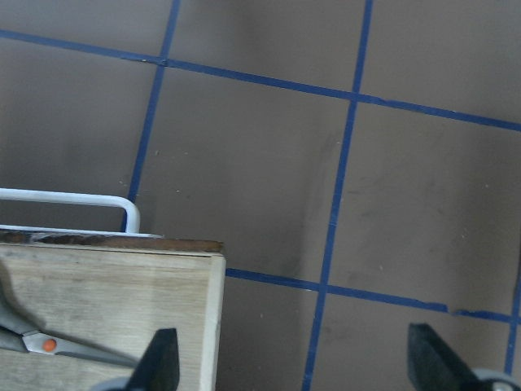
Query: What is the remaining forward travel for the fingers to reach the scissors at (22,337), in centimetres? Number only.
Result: 14.9
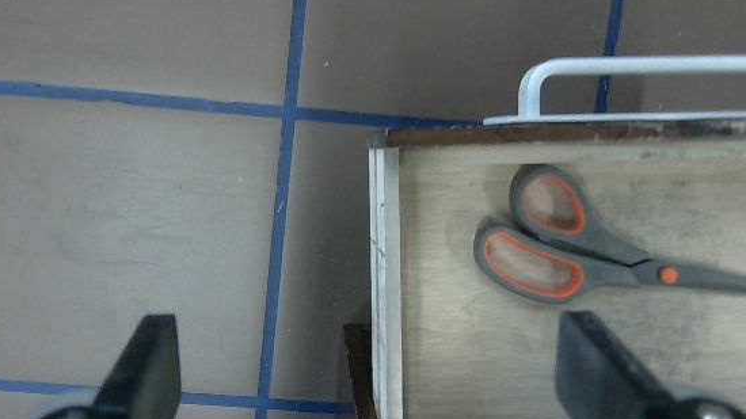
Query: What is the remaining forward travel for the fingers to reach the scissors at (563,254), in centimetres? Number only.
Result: 21.1
